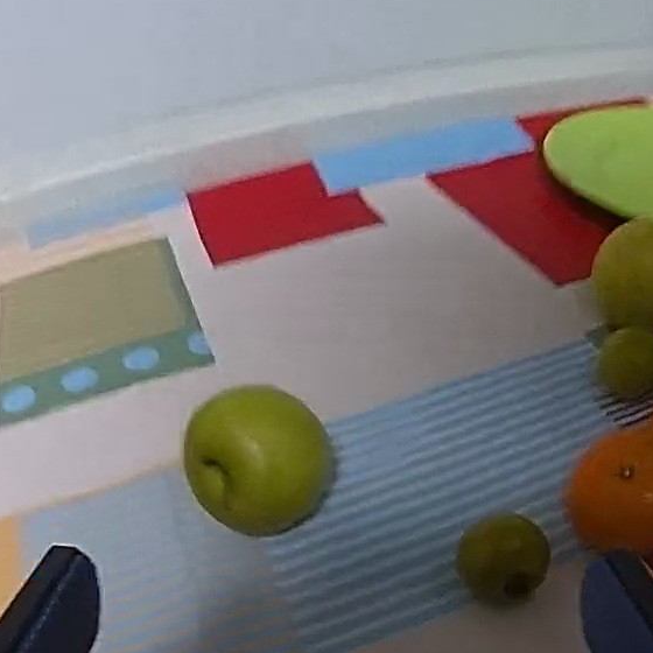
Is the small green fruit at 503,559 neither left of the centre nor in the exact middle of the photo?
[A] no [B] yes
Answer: B
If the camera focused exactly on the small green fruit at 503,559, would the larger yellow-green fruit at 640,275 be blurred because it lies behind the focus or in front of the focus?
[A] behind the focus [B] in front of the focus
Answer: A
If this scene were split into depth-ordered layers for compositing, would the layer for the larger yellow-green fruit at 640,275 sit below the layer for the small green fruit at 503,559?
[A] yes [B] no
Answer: A
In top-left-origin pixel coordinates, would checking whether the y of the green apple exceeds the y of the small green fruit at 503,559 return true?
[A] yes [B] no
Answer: B
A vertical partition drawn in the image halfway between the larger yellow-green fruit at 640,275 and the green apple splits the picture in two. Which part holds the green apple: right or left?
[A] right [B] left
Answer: B
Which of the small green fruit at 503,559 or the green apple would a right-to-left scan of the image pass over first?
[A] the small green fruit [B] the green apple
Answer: A
